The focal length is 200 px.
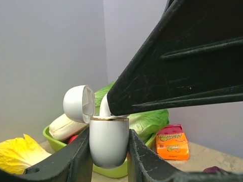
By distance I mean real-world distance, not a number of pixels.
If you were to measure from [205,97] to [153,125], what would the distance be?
50.0cm

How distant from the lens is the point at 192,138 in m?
0.748

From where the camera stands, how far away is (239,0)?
79 millimetres

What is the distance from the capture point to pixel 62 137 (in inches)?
23.62

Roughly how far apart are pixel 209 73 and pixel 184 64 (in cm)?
1.2

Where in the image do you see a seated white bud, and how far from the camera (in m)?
(105, 108), 0.107 m

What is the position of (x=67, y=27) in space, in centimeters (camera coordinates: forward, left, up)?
(74.7, 20.4, 23.6)

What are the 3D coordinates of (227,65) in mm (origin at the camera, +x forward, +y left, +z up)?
(86, -47, 11)

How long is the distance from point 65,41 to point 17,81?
0.231 metres

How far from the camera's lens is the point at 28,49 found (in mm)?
644

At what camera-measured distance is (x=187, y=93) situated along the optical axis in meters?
0.094

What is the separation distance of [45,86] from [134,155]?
68.1 centimetres

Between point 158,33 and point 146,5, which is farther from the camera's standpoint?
point 146,5

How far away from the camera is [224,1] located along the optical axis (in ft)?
0.265

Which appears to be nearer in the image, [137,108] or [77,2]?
[137,108]

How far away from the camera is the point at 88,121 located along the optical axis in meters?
0.113

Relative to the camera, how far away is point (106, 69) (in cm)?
94.9

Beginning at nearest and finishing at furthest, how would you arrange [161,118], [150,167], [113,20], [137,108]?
[150,167] → [137,108] → [161,118] → [113,20]
